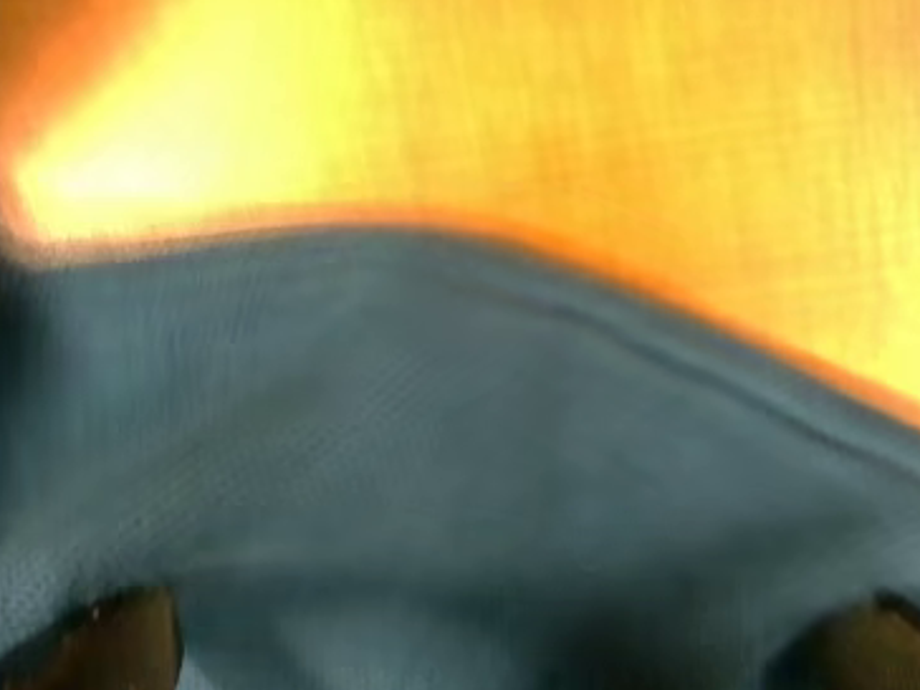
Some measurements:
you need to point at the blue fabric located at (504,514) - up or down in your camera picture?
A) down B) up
B
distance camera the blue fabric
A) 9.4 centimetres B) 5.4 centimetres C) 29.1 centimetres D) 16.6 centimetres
A
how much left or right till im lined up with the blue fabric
left by 0.1 centimetres
